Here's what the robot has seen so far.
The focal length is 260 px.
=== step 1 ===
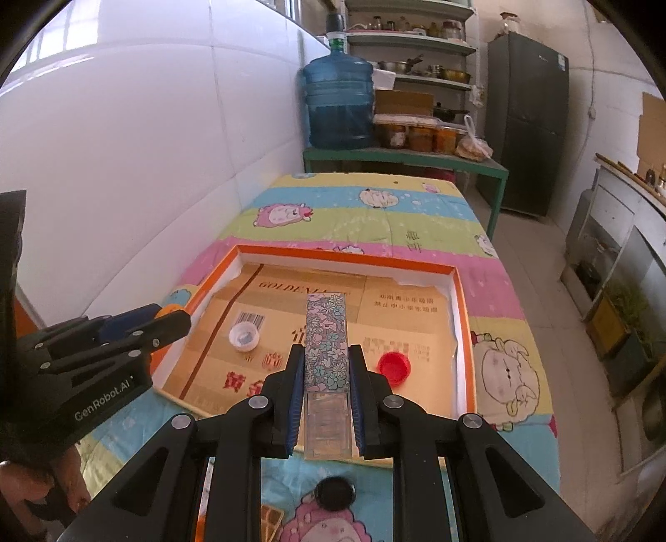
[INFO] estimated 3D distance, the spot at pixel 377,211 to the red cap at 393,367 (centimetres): 33.9
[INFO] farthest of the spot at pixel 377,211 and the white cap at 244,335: spot at pixel 377,211
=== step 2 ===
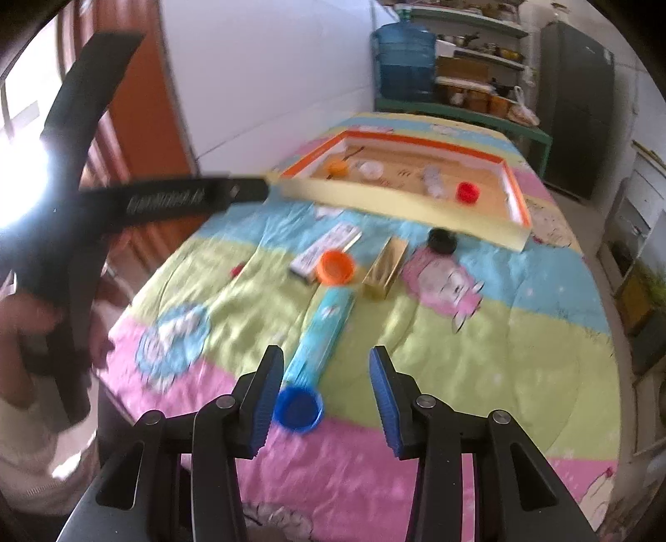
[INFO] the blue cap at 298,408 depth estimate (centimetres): 14.6
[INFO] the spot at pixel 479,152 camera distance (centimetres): 34.1
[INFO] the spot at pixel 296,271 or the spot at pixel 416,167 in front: spot at pixel 296,271
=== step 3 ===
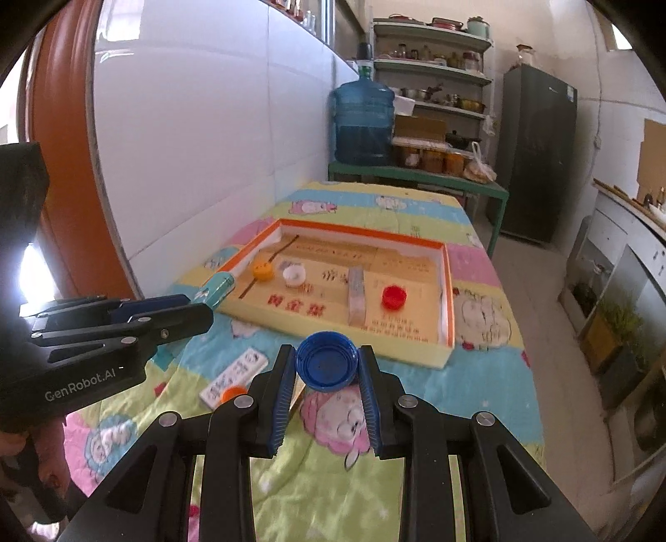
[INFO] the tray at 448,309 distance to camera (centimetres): 28.0
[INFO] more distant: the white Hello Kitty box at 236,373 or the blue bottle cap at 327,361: white Hello Kitty box
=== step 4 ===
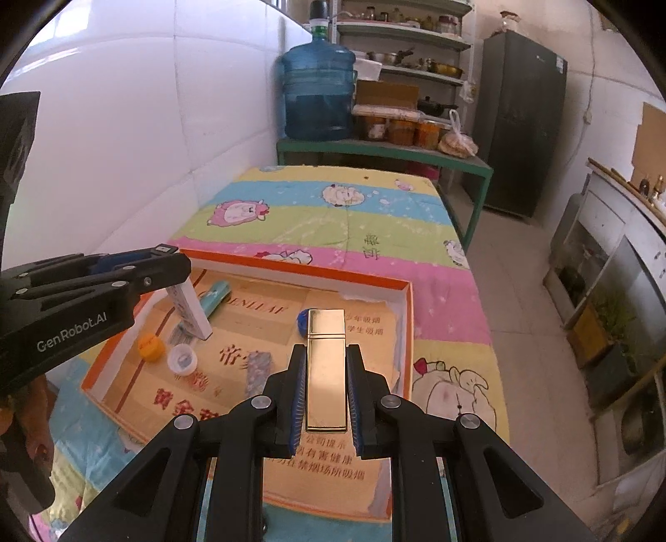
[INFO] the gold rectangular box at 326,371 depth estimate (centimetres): 11.0
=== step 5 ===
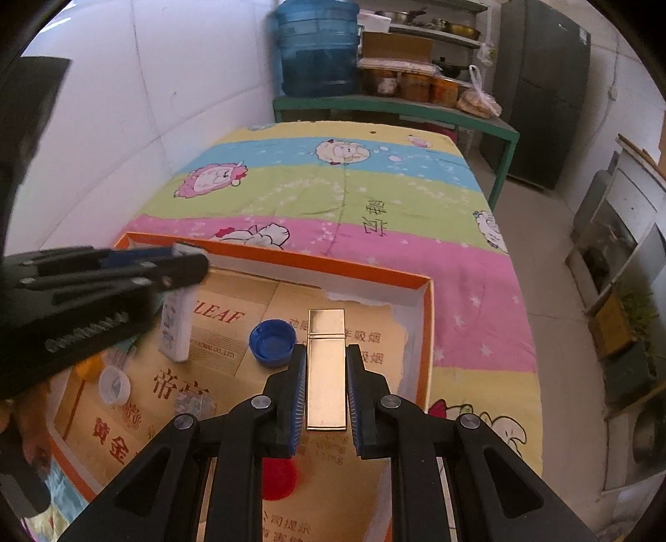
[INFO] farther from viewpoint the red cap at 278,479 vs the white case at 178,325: white case
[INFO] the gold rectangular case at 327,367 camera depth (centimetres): 11.0
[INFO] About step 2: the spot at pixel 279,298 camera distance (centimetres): 21.0
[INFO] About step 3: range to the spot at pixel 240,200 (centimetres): 50.5
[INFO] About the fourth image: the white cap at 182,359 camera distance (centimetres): 21.4
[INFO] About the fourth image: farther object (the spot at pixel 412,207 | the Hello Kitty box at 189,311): spot at pixel 412,207
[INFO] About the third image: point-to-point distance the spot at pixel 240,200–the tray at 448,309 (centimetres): 44.9
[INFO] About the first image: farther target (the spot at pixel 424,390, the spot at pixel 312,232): spot at pixel 312,232
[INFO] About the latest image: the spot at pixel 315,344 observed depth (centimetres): 11.7
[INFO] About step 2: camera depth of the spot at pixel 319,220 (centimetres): 27.8
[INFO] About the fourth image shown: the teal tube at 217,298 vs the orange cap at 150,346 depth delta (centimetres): 5.6
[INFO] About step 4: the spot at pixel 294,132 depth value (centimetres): 84.1
